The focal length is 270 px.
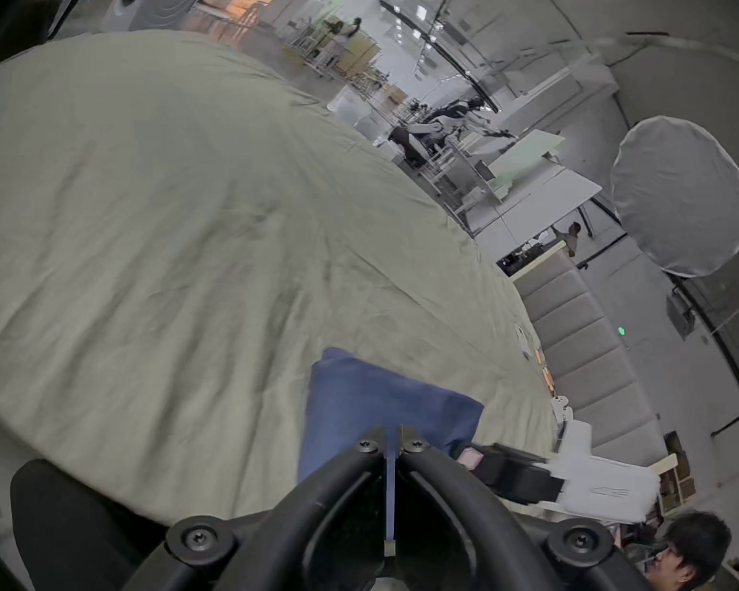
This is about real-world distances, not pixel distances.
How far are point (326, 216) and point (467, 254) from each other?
70.1cm

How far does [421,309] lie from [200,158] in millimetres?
420

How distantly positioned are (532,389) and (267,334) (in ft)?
2.592

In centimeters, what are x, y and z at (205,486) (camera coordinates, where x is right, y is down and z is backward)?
(-11.3, 12.5, -13.0)

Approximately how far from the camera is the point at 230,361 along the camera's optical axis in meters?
0.198

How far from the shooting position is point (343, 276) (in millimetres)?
366

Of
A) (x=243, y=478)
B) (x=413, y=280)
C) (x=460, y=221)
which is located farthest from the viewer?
(x=460, y=221)

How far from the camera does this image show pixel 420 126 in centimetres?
352.3

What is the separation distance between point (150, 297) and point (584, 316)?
133.7 centimetres

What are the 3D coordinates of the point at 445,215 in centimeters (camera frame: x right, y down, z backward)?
(30.9, -33.4, -106.9)

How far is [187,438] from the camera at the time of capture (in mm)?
142

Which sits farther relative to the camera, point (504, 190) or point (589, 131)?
point (589, 131)

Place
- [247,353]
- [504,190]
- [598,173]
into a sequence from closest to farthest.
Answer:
1. [247,353]
2. [504,190]
3. [598,173]

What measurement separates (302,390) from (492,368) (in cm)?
47.7

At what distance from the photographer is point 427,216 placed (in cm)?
86.2

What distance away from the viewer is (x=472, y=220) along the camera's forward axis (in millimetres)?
4053

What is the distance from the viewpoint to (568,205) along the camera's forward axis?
2.374 m

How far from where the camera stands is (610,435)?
0.613 m

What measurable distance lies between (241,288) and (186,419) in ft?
0.434

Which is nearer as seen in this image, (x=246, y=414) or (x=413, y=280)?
(x=246, y=414)

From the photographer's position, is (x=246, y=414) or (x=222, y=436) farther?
(x=246, y=414)

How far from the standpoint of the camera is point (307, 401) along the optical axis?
8.88 inches

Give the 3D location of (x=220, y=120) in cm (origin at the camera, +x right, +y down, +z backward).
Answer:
(-26.3, -30.5, -36.8)
